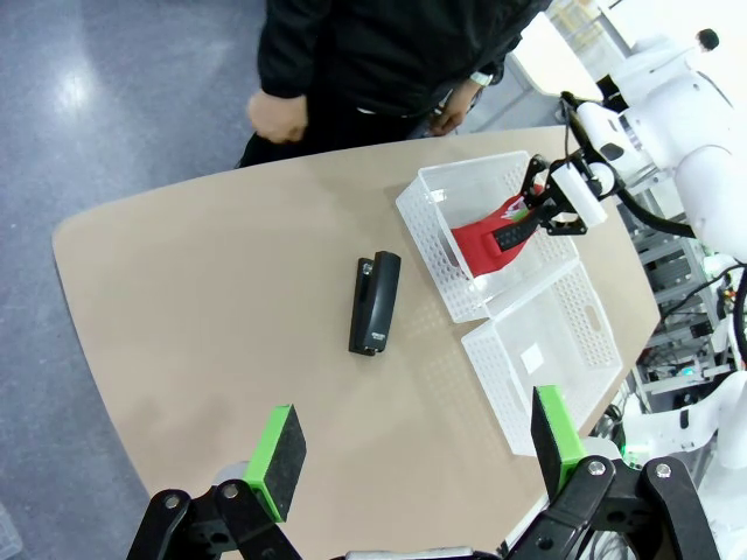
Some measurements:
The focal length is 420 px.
Q: Which is closest to the camera between the pouch and the desk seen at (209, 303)?
A: desk
Q: What's the straight distance from the pouch seen at (486, 239) over to the stapler seen at (374, 301) (centimeters)?
A: 17
Q: So how long's the stapler (centimeters)?
A: 12
